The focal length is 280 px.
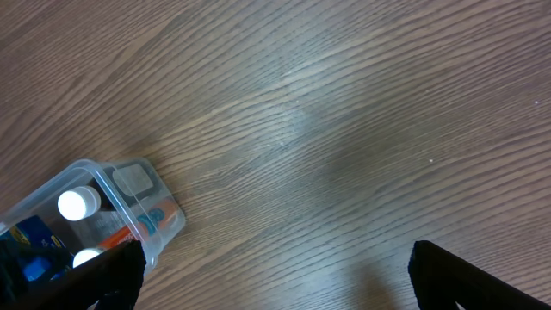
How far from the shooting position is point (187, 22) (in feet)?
1.10

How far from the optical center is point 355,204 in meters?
0.34

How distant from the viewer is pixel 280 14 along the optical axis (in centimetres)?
31.5

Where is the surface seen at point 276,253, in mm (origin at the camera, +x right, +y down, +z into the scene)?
(5, 130, 365)

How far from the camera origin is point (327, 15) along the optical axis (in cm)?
30.8

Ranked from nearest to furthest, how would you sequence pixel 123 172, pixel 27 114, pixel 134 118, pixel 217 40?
pixel 123 172
pixel 217 40
pixel 134 118
pixel 27 114

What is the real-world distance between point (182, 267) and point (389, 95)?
1.154ft

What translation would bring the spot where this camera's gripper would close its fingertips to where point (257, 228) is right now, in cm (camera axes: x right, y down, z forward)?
(-1.9, 6.2, 26.9)

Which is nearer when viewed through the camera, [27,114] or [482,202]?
[482,202]

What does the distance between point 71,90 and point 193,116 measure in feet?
0.58

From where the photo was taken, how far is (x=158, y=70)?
35.0cm

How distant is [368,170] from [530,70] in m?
0.19

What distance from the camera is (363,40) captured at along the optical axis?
30.6 centimetres

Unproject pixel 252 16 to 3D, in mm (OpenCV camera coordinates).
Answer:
(-23, -158, 321)

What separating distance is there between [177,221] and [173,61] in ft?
0.67

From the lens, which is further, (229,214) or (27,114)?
(27,114)

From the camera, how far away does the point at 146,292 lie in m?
0.41

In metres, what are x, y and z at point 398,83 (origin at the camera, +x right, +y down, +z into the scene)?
(0.138, -0.078, 0.307)

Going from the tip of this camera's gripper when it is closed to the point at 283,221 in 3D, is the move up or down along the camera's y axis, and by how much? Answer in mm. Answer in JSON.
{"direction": "down", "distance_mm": 51}

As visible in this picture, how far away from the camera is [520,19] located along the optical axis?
27.9 centimetres

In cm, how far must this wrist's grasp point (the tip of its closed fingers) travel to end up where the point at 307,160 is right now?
24.9

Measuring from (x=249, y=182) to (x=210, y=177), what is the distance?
52mm

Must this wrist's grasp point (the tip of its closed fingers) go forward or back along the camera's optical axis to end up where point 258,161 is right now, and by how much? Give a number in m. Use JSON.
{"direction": "forward", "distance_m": 0.254}

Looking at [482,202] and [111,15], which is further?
[111,15]

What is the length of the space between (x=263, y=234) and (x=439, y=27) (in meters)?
0.31

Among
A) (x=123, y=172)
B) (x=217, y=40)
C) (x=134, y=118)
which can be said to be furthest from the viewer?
(x=134, y=118)

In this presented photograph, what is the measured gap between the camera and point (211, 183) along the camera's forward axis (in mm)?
364
